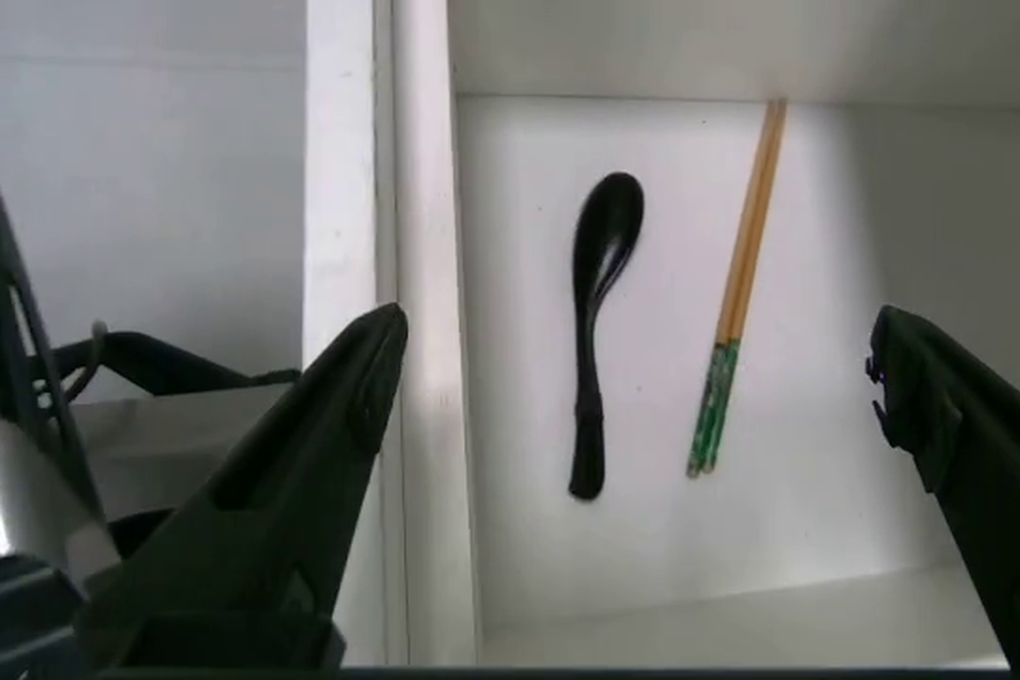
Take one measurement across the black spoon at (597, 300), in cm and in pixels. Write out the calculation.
True size ≈ 16.0 cm
Opposite edges: (570, 490), (617, 172)
Size in pixels = √((617 − 570)² + (490 − 172)²) = 321 px
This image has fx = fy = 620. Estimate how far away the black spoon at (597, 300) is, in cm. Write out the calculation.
Distance from the camera = focal length × true size ÷ size in pixels = 620 × 16.0 ÷ 321 = 30.9 cm
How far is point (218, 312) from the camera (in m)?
0.649
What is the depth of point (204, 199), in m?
0.690
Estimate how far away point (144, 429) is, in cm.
38.1
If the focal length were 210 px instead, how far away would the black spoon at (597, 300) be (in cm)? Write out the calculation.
Distance from the camera = focal length × true size ÷ size in pixels = 210 × 16.0 ÷ 321 = 10.5 cm
